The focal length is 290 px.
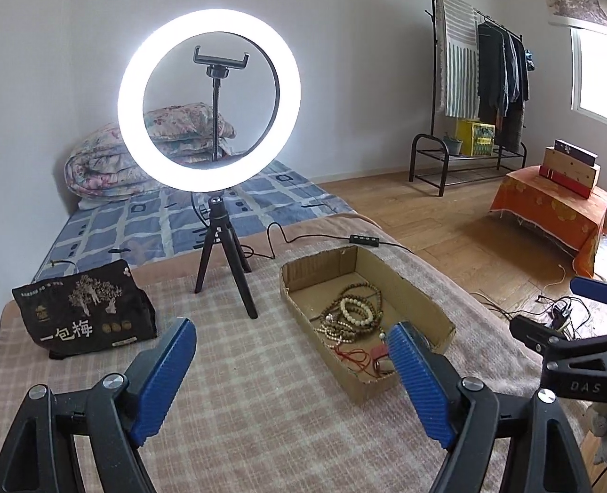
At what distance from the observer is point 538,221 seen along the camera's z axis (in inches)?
48.95

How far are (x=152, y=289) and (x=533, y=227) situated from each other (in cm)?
184.5

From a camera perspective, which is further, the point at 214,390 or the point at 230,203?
the point at 230,203

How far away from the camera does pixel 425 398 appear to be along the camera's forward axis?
0.272 feet

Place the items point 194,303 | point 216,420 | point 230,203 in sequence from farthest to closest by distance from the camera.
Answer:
point 230,203, point 194,303, point 216,420

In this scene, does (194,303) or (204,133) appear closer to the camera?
(194,303)

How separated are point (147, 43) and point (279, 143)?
244mm

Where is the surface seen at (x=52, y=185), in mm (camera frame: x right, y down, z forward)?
(-972, -241, 797)

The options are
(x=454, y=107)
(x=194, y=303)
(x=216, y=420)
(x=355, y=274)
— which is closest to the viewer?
(x=216, y=420)

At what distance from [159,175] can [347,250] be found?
349 mm

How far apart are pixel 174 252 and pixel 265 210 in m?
0.313

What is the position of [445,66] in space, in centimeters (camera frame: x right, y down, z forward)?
(97.6, -120.7, 150.5)

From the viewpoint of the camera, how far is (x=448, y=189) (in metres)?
1.936

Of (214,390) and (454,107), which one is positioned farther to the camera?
(454,107)

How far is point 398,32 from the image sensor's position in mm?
1631

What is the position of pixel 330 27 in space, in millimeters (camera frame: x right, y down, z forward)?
(192, -1397, 1459)

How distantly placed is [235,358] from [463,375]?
34.1 centimetres

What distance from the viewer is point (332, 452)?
0.272 m

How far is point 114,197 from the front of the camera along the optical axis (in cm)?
100.5

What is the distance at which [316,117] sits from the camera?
5.796 ft

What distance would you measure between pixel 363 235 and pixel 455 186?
1725 mm

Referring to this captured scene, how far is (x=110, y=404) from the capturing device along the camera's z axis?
6.1cm

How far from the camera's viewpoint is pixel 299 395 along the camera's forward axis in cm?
34.2
